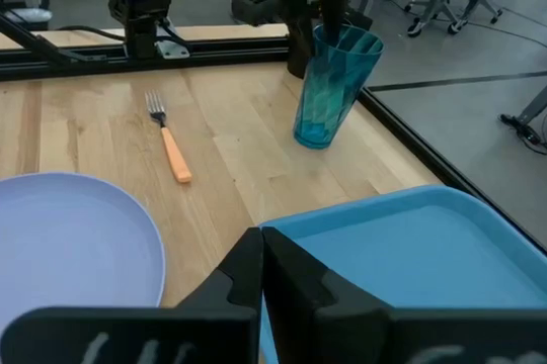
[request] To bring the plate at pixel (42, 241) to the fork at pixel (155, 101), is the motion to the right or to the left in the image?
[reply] right
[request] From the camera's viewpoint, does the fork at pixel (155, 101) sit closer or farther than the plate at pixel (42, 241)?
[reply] farther
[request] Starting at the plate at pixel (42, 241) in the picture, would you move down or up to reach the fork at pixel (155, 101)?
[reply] up
